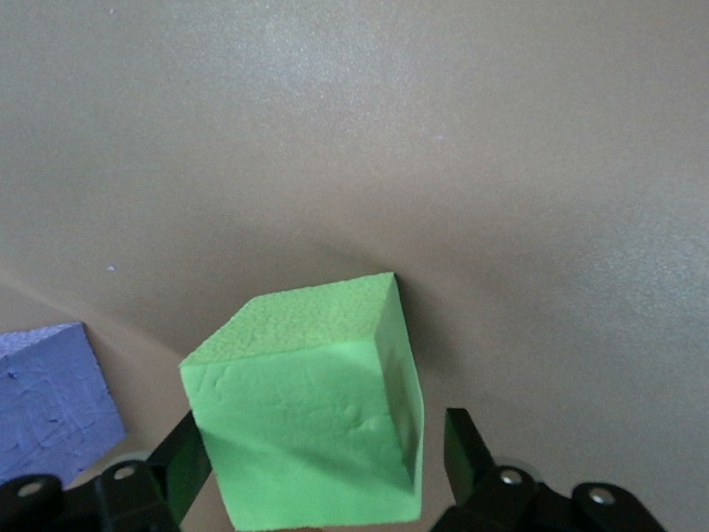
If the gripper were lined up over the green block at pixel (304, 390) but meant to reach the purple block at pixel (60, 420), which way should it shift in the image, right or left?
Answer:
left
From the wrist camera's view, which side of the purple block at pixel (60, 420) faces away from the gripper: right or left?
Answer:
left
